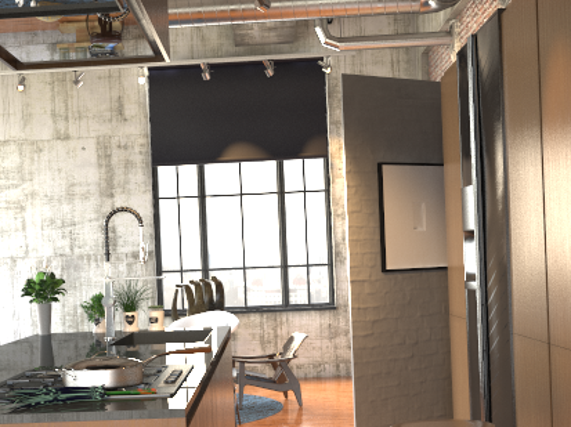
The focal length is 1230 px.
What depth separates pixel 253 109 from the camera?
17.3m

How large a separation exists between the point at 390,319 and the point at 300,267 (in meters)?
7.18

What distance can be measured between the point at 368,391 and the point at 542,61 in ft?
14.4

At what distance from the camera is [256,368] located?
17155mm

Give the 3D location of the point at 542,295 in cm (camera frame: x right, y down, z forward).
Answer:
(129, 42, 631)

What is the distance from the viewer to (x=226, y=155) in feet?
56.5

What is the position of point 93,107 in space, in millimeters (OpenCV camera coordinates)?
(-2711, -1502, 17255)

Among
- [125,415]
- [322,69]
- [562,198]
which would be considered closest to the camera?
[125,415]

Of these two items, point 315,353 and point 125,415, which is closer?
point 125,415

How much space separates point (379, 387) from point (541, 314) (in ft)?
12.5

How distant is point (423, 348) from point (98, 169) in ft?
26.2

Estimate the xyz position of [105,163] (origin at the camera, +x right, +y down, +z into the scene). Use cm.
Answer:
(-253, -70, 1722)

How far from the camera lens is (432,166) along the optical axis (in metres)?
10.6

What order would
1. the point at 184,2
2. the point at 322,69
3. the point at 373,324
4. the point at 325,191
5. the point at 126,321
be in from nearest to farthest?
the point at 126,321 < the point at 373,324 < the point at 184,2 < the point at 322,69 < the point at 325,191

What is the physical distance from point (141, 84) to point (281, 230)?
2.83 metres

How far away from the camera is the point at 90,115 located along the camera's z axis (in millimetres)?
17243

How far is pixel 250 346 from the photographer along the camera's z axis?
1716 centimetres

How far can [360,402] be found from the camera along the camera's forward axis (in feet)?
32.4

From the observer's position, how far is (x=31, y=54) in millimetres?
4856

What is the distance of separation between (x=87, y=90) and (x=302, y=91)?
3007 millimetres

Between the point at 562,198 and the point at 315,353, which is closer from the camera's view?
the point at 562,198

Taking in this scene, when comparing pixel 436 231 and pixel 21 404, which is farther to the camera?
pixel 436 231

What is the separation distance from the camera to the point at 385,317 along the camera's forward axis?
10.1 metres
